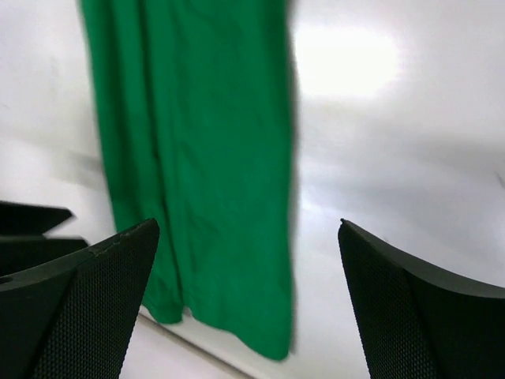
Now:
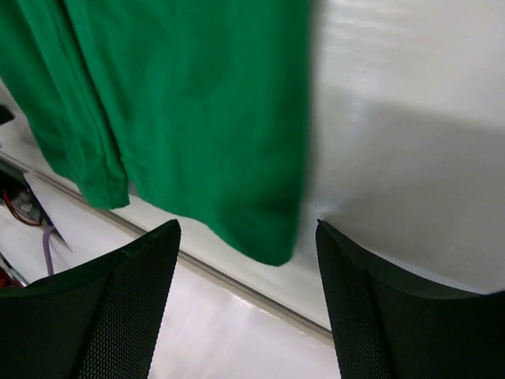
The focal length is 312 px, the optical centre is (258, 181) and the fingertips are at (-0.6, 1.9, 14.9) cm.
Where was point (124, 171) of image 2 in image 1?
[182, 300]
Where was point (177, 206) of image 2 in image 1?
[218, 322]
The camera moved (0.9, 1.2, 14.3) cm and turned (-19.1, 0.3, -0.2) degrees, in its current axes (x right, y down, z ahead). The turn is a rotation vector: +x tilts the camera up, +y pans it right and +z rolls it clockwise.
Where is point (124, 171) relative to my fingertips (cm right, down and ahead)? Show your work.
In image 1: (182, 300)
Lens distortion: small
Without the rotation = (182, 300) rotated by (19.1, -0.3, 0.2) degrees = (185, 191)
Disparity in x = 185 - 124 = 61 px
Pixels from centre = 185 - 258 = -73 px
Depth = (focal length · move right - pixels from centre · move ahead) / disparity = (312 · 0.9 - (-73) · 14.3) / 61 = (280.8 - (-1043.9)) / 61 = 1324.7 / 61 = 21.7 cm
Right of the camera = (x - centre x) · depth / focal length = (124 - 258) · 21.7 / 312 = -9.3 cm
Down from the camera = (y - centre y) · depth / focal length = (171 - 181) · 21.7 / 312 = -0.7 cm
From the fingertips = (right, down, depth) - fingertips = (-9.3, -0.7, 21.7) - (-0.6, 1.9, 14.9) = (-8.7, -2.6, 6.8) cm
Between the fingers? no
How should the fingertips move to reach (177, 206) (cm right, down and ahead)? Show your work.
In image 1: (218, 322)
Lens distortion: small
Without the rotation = (218, 322) rotated by (19.1, -0.3, 0.2) degrees = (220, 209)
Disparity in x = 220 - 177 = 43 px
Pixels from centre = 220 - 258 = -38 px
Depth = (focal length · move right - pixels from centre · move ahead) / disparity = (312 · 0.9 - (-38) · 14.3) / 43 = (280.8 - (-543.4)) / 43 = 824.2 / 43 = 19.2 cm
Right of the camera = (x - centre x) · depth / focal length = (177 - 258) · 19.2 / 312 = -5.0 cm
Down from the camera = (y - centre y) · depth / focal length = (206 - 181) · 19.2 / 312 = 1.5 cm
From the fingertips = (right, down, depth) - fingertips = (-5.0, 1.5, 19.2) - (-0.6, 1.9, 14.9) = (-4.4, -0.4, 4.3) cm
Between the fingers? no
